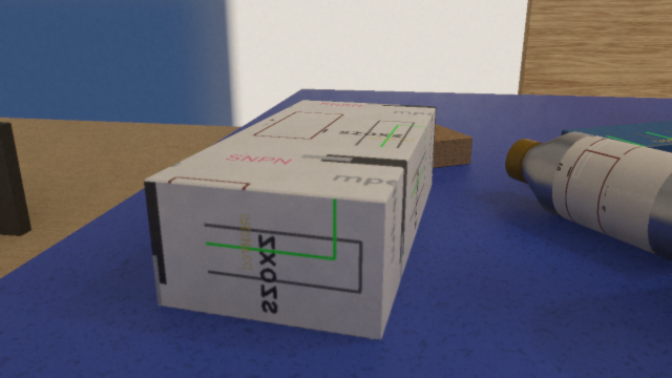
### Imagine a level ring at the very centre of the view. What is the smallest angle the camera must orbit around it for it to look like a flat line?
19 degrees

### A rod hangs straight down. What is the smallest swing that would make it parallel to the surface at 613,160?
52 degrees

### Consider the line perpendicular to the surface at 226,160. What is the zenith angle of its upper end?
0 degrees

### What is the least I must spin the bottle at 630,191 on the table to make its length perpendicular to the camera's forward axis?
62 degrees

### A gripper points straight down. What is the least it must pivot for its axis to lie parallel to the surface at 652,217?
1 degree

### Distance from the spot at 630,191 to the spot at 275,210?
0.195 meters

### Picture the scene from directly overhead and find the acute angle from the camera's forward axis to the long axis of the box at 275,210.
15 degrees

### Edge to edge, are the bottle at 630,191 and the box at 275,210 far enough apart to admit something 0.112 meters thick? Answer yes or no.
no

